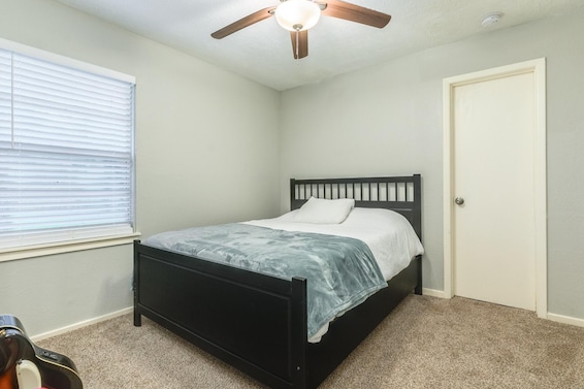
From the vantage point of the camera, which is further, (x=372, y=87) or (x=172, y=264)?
(x=372, y=87)

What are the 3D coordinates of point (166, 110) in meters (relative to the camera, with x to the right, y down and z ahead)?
(-1.23, -0.82, 2.82)

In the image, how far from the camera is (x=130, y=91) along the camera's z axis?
2.58 metres

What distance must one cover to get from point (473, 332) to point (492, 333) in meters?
0.13

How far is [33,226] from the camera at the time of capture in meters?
2.06

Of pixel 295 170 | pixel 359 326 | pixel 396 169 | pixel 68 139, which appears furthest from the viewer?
pixel 295 170

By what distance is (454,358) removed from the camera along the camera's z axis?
190cm

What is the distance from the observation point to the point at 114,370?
5.75 feet

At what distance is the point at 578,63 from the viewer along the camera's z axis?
231 cm

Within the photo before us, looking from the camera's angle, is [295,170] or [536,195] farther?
[295,170]

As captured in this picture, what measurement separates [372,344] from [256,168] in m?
2.46

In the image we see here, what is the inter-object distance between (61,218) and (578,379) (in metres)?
3.48

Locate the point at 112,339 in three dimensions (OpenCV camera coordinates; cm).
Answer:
(-129, 105, 212)

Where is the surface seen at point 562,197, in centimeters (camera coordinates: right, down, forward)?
(213, 2, 239)

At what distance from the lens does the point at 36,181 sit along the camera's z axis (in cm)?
206

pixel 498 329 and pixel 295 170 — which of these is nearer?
pixel 498 329

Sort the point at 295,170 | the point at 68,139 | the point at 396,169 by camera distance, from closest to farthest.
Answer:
the point at 68,139 < the point at 396,169 < the point at 295,170

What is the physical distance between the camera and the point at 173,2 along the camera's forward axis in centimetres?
212

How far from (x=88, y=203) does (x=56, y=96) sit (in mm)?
844

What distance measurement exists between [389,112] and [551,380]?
247cm

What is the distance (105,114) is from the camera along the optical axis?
7.92 ft

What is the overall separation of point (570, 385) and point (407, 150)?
2108 millimetres

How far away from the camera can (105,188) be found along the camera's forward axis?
244 centimetres
